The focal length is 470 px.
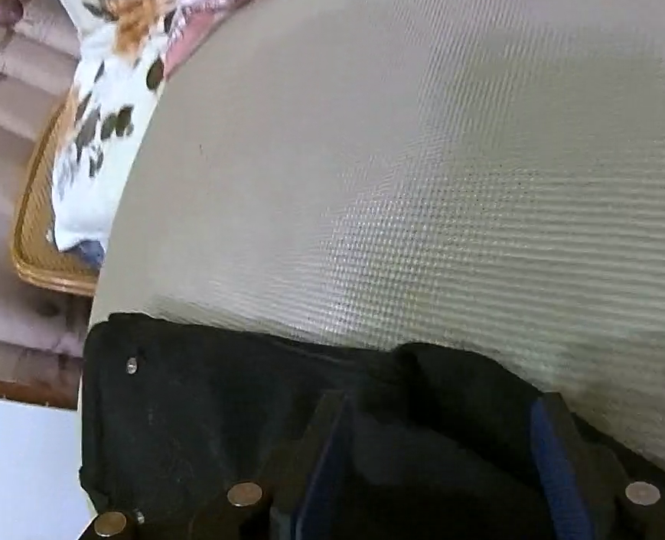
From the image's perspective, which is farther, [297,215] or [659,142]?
[297,215]

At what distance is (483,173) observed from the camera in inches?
6.06

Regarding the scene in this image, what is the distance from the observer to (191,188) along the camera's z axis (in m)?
0.363

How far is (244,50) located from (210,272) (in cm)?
20.4

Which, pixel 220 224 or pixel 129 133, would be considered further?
pixel 129 133

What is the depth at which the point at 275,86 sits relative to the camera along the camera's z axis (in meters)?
0.296

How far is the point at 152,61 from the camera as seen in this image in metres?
0.619

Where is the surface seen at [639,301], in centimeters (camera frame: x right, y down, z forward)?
(7.9, 0.8, 10.4)

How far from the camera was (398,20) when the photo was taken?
21.6 cm

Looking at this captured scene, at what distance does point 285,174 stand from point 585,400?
191 millimetres

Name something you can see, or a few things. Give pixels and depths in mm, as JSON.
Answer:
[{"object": "flowered cushion", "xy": [112, 16], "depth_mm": 666}]

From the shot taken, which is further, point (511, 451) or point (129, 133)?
point (129, 133)

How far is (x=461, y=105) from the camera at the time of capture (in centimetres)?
16.9

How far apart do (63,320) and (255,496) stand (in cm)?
104.6

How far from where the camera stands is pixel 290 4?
32.8cm

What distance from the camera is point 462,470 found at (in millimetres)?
118

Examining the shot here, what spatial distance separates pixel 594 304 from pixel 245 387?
0.146 metres

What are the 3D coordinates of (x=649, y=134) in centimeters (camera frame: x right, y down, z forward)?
(9.0, -4.1, 11.1)
